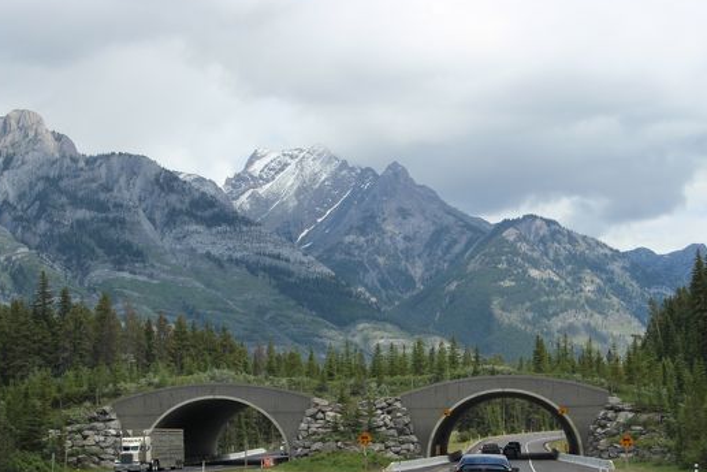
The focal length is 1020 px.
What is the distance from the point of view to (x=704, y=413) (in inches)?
2891

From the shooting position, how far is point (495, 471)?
3214cm

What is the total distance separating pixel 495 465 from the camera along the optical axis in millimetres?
32177

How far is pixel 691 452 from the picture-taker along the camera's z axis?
73221mm
